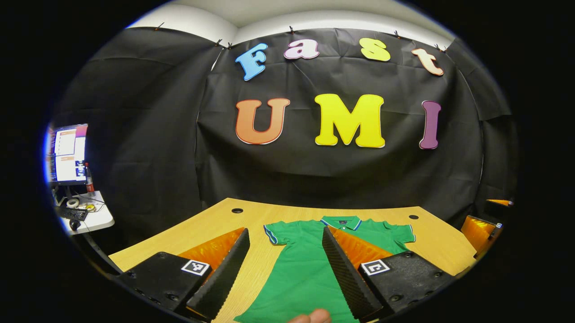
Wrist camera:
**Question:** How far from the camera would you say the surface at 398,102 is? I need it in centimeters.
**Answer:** about 51.2 cm

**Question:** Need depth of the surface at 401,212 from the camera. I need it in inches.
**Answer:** about 21.2 in

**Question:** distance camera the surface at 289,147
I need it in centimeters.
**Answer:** about 68.4 cm

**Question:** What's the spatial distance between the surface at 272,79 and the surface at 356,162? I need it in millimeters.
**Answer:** about 666 mm

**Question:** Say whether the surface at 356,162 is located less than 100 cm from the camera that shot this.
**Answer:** yes

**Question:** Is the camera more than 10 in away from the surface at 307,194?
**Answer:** yes

